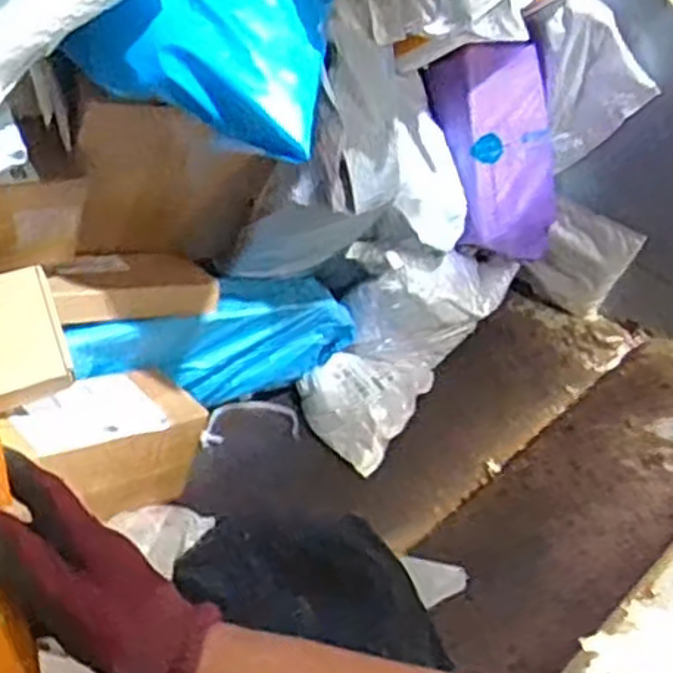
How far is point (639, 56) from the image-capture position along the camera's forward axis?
2.787ft

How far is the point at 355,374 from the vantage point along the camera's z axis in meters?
0.873

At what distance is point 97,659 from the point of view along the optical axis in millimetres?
391

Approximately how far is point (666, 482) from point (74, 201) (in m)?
0.547

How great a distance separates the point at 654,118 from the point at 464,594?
1.625 feet

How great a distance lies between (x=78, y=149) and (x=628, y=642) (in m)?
0.537

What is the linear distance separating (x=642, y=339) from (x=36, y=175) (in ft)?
2.256

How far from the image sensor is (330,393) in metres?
0.865

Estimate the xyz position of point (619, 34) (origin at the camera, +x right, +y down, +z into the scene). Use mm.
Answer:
(272, -291, 839)

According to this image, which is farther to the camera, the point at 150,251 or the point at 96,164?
the point at 150,251

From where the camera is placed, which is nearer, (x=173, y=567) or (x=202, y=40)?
(x=202, y=40)

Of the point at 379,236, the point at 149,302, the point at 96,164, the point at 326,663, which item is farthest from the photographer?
the point at 379,236

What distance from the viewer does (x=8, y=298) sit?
0.643 meters

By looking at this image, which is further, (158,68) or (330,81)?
(330,81)

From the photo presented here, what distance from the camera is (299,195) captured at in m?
0.712

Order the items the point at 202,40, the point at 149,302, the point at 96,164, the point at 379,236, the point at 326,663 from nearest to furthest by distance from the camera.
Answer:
the point at 326,663 < the point at 202,40 < the point at 96,164 < the point at 149,302 < the point at 379,236

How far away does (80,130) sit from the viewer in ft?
2.106

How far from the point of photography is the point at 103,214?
27.62 inches

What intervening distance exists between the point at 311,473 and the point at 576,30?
0.502 m

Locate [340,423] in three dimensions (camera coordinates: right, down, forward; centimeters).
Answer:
(0.4, 8.4, 85.8)

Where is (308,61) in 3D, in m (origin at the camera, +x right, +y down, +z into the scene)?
(-0.018, -0.175, 0.545)

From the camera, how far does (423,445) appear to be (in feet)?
2.891

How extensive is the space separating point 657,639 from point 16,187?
572mm
